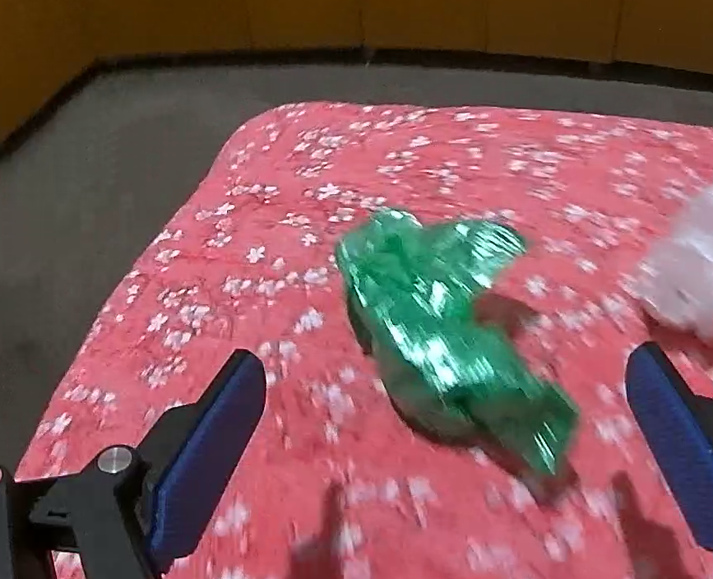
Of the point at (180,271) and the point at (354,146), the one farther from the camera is the point at (354,146).
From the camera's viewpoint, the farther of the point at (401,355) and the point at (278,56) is the point at (278,56).
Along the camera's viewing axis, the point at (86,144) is 144 cm out.
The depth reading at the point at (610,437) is 16 cm.
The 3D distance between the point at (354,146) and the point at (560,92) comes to 121 cm.
